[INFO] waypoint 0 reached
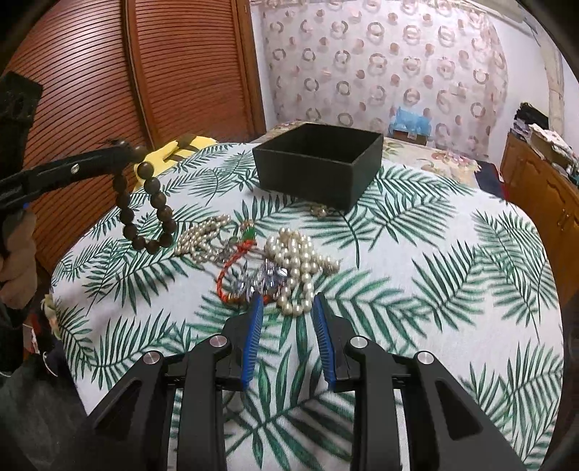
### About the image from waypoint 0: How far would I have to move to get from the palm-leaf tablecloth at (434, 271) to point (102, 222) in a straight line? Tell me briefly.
I'd say 491 millimetres.

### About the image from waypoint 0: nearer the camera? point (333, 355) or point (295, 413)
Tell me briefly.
It's point (333, 355).

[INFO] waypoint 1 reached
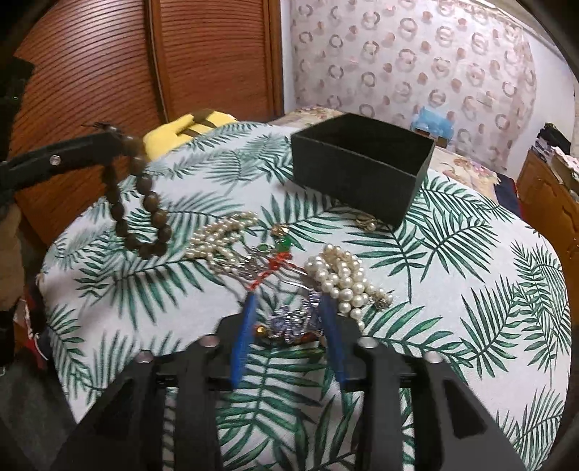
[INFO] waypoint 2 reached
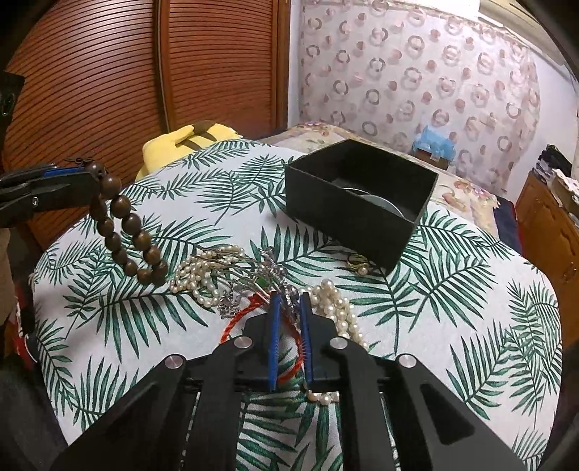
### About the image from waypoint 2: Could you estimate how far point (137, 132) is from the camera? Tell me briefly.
640 millimetres, roughly.

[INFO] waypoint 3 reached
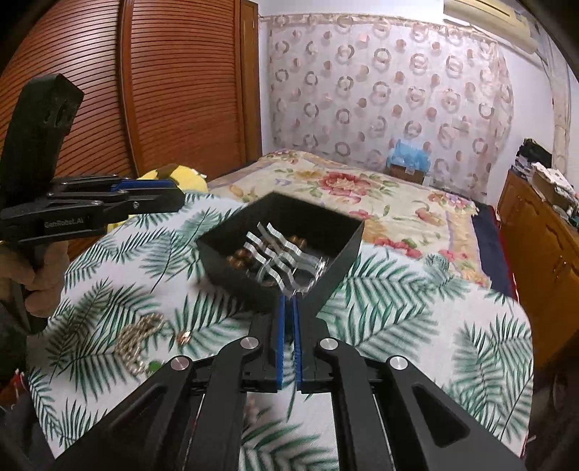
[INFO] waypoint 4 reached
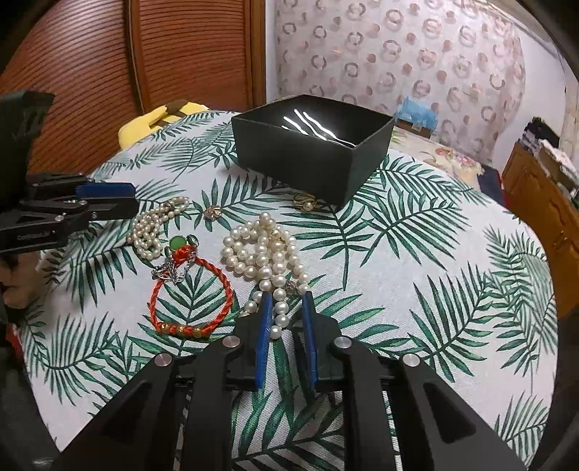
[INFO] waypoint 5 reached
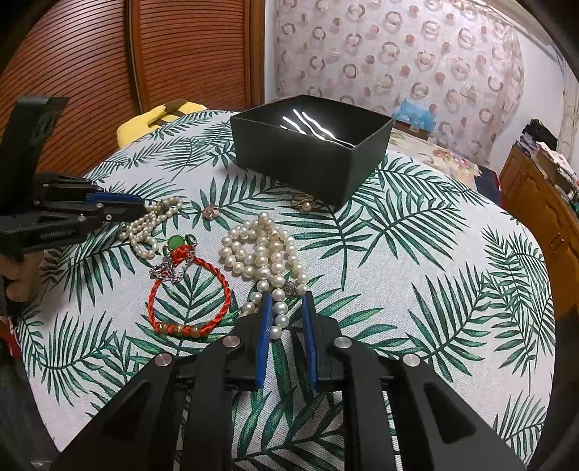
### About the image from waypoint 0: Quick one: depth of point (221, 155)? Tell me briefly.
Maybe 415 millimetres.

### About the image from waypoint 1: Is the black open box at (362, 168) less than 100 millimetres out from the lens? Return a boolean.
False

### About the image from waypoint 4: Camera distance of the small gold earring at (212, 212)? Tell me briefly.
179 millimetres, roughly.

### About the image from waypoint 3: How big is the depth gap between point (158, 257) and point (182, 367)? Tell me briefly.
Just about 215 millimetres.

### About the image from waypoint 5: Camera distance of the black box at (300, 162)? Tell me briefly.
The depth is 176 millimetres.

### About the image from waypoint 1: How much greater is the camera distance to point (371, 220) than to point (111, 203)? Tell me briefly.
Looks like 85 millimetres.

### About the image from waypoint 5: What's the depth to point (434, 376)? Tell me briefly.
That's 53 millimetres.

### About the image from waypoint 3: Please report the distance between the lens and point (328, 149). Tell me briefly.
2003 millimetres.

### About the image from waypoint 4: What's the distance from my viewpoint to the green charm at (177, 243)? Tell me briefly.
I'd estimate 157 millimetres.

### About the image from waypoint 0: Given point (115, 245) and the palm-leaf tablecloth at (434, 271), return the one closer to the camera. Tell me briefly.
The palm-leaf tablecloth at (434, 271) is nearer the lens.

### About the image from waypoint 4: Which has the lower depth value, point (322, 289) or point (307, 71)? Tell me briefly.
It looks like point (322, 289) is nearer.

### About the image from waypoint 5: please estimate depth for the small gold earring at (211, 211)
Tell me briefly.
The small gold earring at (211, 211) sits about 179 millimetres away.

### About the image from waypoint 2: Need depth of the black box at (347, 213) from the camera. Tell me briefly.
The depth is 182 millimetres.

